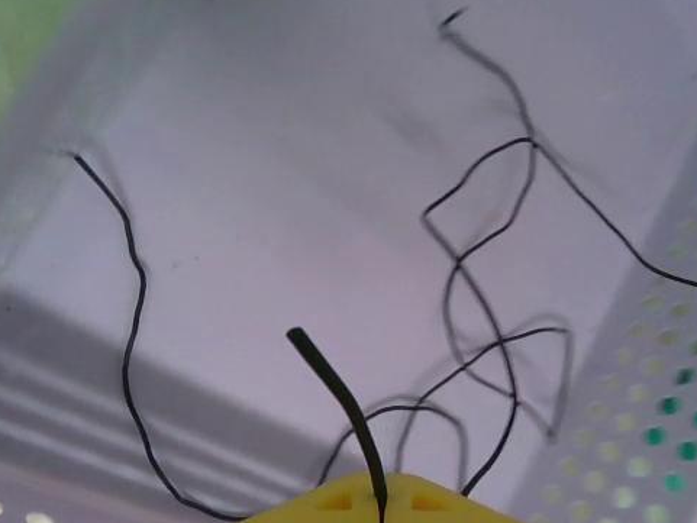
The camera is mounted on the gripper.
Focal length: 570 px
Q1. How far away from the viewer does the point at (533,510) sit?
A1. 26 cm

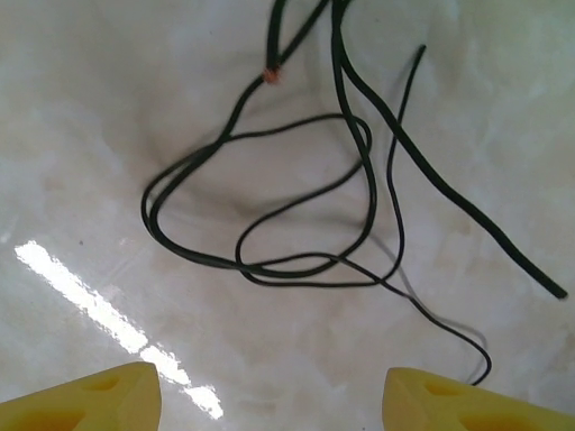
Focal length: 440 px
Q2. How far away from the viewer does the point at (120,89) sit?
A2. 13 cm

